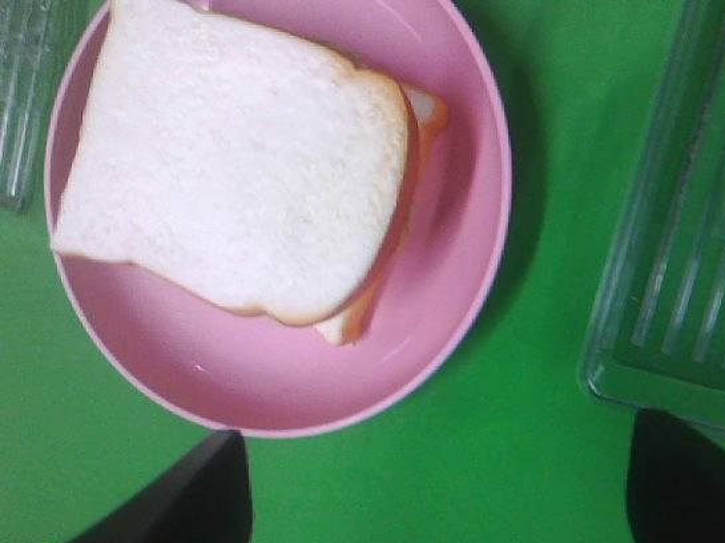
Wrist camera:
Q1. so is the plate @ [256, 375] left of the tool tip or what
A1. Yes

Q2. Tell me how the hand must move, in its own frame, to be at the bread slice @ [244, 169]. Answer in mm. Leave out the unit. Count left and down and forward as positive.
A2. 63, -28, 144

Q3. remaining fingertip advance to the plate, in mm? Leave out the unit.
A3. 166

